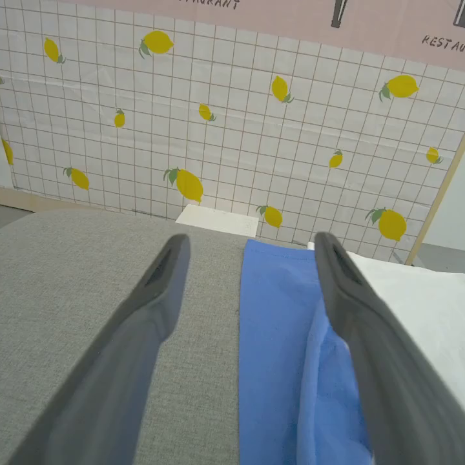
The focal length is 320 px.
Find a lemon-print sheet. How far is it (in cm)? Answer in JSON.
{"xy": [166, 112], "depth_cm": 82.3}
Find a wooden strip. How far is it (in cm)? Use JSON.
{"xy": [419, 241], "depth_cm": 88.1}
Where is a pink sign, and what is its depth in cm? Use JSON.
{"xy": [442, 33], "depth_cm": 66.6}
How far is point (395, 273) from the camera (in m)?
0.38
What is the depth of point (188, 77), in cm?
77.8
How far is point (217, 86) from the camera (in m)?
0.78
